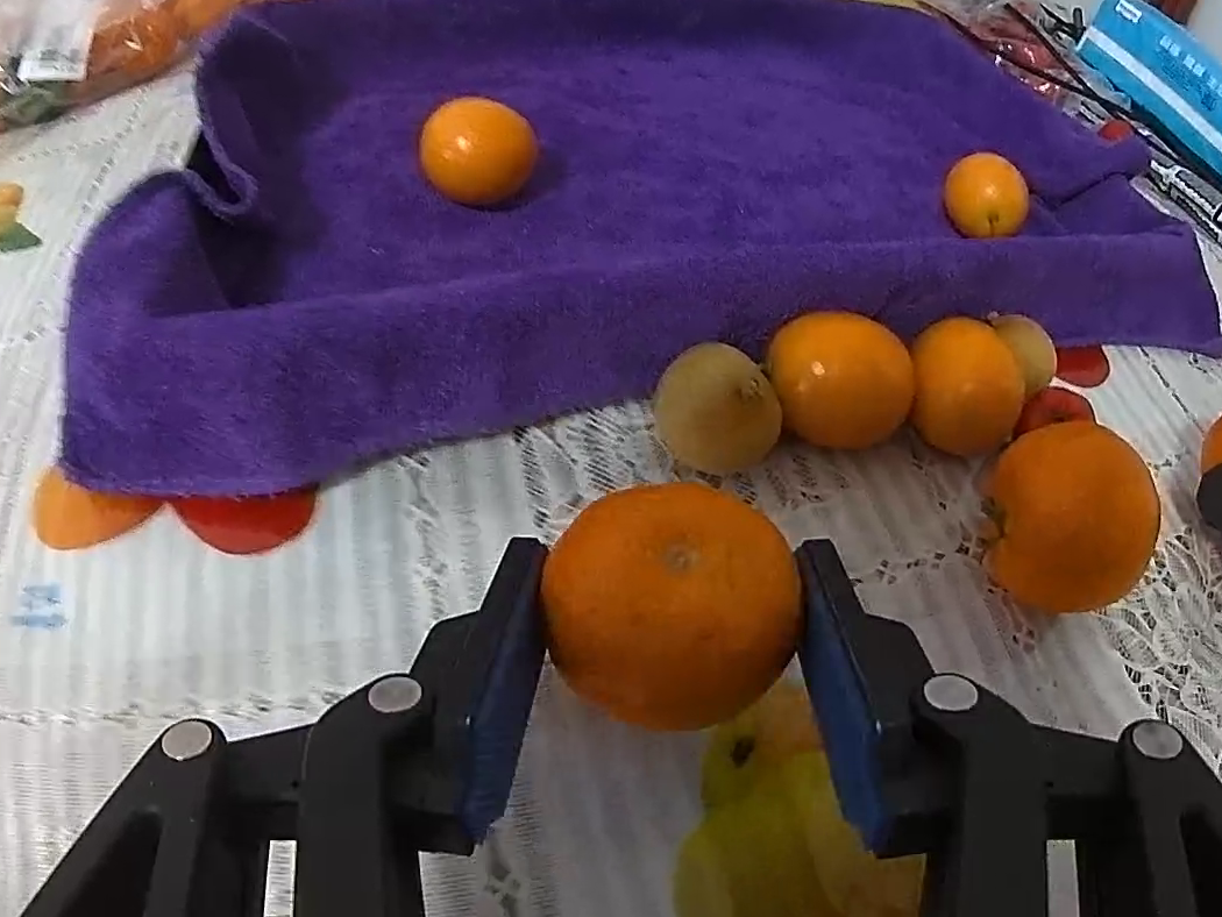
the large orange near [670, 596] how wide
37 millimetres

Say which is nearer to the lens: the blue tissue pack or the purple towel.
The purple towel

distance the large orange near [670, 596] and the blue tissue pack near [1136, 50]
464 millimetres

